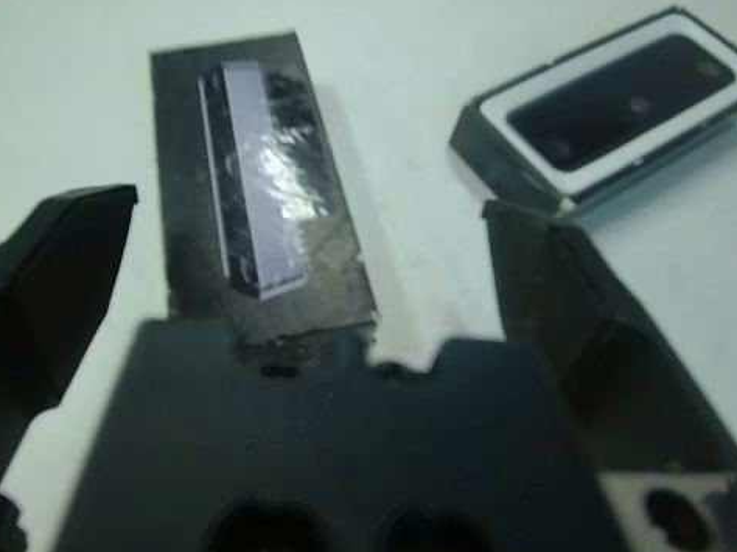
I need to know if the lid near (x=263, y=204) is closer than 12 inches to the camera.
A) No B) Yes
B
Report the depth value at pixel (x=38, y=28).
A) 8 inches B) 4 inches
A
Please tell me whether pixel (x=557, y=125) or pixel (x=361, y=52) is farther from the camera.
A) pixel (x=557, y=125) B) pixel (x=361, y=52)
B
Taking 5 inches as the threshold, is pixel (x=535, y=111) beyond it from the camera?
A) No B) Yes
B
